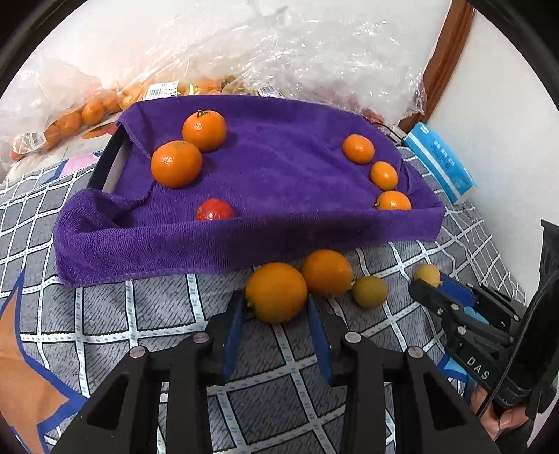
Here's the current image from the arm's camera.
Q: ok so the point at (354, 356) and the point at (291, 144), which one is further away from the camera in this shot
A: the point at (291, 144)
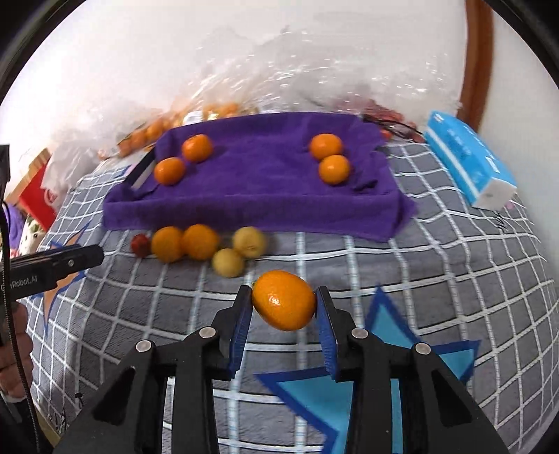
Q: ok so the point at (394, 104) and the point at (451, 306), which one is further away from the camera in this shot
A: the point at (394, 104)
